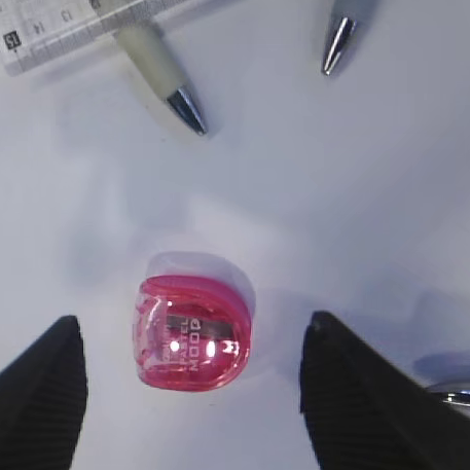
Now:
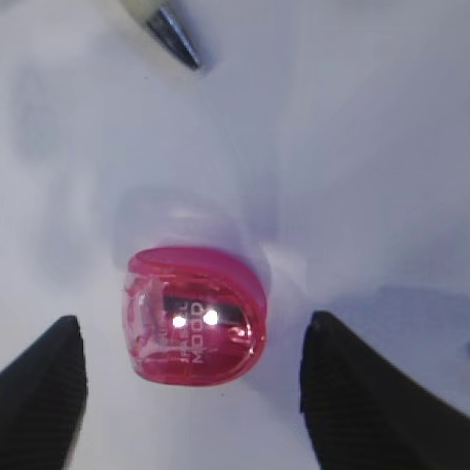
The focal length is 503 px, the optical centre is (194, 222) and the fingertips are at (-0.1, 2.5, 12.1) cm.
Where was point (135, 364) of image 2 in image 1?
[140, 372]
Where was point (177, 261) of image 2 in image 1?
[180, 285]
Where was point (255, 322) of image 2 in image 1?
[242, 338]
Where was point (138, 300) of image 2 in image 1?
[146, 318]
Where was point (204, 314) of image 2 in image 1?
[200, 329]
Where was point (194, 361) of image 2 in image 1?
[191, 369]
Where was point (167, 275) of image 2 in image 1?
[172, 296]
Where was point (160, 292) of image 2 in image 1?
[165, 311]
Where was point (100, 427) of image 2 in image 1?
[104, 429]
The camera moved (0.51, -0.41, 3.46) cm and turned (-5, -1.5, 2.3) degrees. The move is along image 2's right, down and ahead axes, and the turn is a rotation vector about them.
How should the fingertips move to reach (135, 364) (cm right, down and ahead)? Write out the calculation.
In image 1: (140, 372)
Lens distortion: small
With the camera's turn undone = (140, 372) rotated by (5, 1.5, -2.3) degrees = (159, 327)
Disparity in y = 327 − 364 = -37 px
Pixels from centre = 327 − 222 = 105 px
Depth = (focal length × move down − pixels from centre × move ahead) / disparity = (503 × (-0.41) − 105 × 3.46) / (-37) = (-206.23 − 363.3) / (-37) = -569.53 / (-37) = 15.4 cm
Right of the camera = (x − centre x) × depth / focal length = (135 − 194) × 15.4 / 503 = -1.8 cm
Down from the camera = (y − centre y) × depth / focal length = (364 − 222) × 15.4 / 503 = 4.3 cm
From the fingertips = (right, down, depth) − fingertips = (-1.8, 4.3, 15.4) − (-0.1, 2.5, 12.1) = (-1.7, 1.8, 3.3) cm
Would the fingertips close on that exact spot? no
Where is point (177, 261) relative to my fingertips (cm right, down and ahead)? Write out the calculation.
In image 1: (180, 285)
Lens distortion: small
With the camera's turn undone = (180, 285) rotated by (5, 1.5, -2.3) degrees = (195, 241)
Disparity in y = 241 − 261 = -20 px
Pixels from centre = 241 − 222 = 19 px
Depth = (focal length × move down − pixels from centre × move ahead) / disparity = (503 × (-0.41) − 19 × 3.46) / (-20) = (-206.23 − 65.74) / (-20) = -271.97 / (-20) = 13.6 cm
Right of the camera = (x − centre x) × depth / focal length = (177 − 194) × 13.6 / 503 = -0.5 cm
Down from the camera = (y − centre y) × depth / focal length = (261 − 222) × 13.6 / 503 = 1.1 cm
From the fingertips = (right, down, depth) − fingertips = (-0.5, 1.1, 13.6) − (-0.1, 2.5, 12.1) = (-0.4, -1.4, 1.5) cm
Would the fingertips close on that exact spot? no
